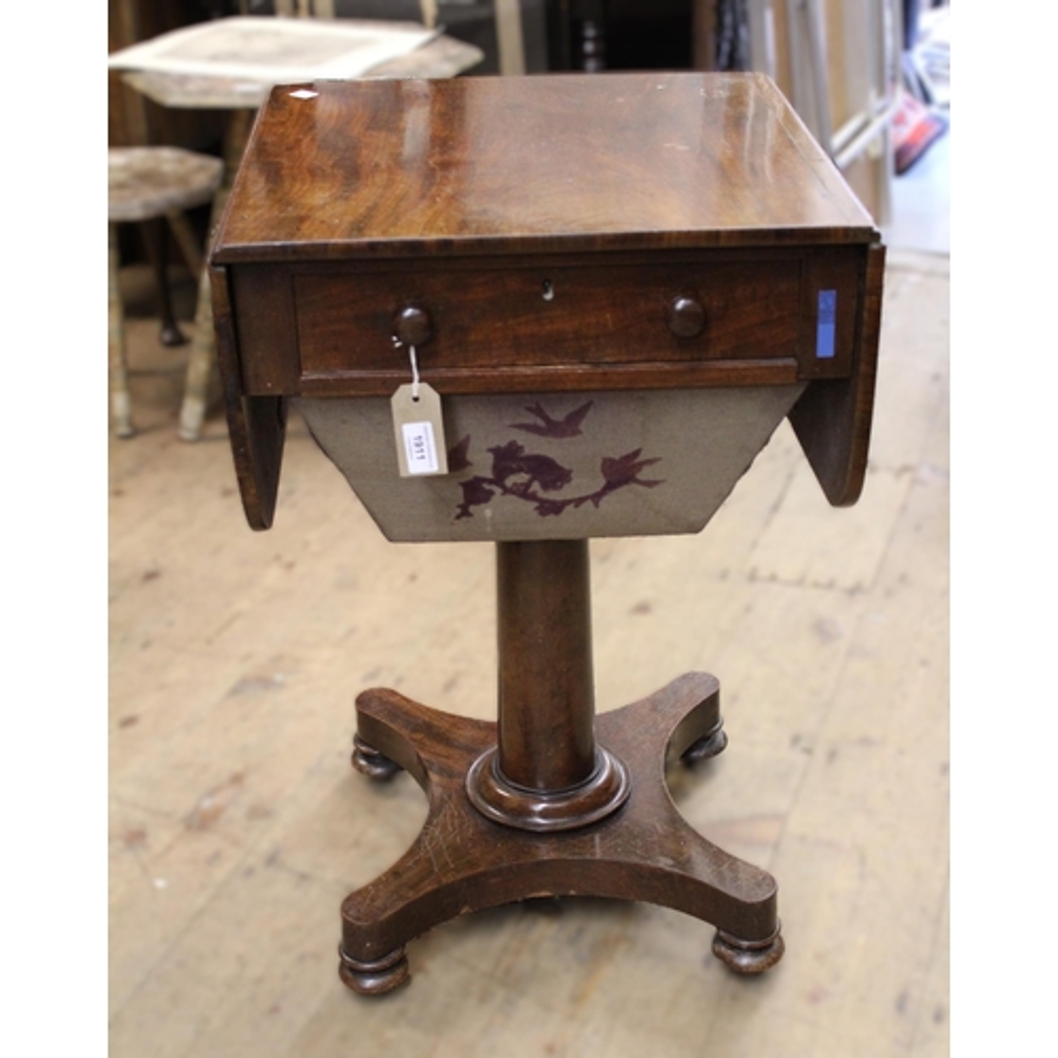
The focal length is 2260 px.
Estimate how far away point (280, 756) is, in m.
2.391
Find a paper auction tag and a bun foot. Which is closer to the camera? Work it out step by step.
Paper auction tag: pixel (420, 430), depth ≈ 174.9 cm
Bun foot: pixel (748, 953), depth ≈ 205.1 cm
Depths: 174.9 < 205.1
Closer to the camera: paper auction tag
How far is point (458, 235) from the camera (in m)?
1.692
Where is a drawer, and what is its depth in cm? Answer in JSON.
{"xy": [549, 324], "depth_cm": 172.7}
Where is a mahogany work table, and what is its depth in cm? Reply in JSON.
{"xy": [546, 424], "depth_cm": 179.8}
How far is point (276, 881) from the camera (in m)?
2.202
